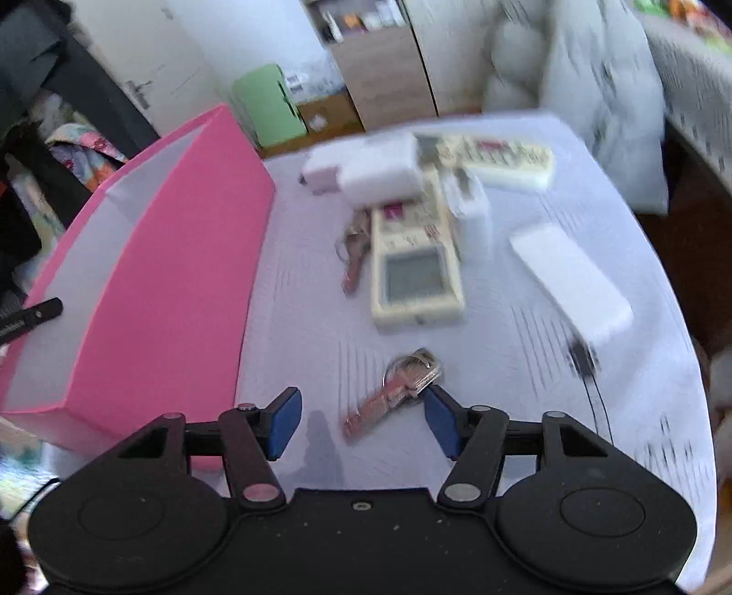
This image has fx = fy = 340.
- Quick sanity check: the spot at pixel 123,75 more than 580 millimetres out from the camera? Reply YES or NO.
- YES
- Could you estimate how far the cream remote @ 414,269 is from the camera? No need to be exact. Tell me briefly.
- Maybe 190 millimetres.
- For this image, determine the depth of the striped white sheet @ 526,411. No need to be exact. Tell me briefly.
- It's about 140 millimetres away.
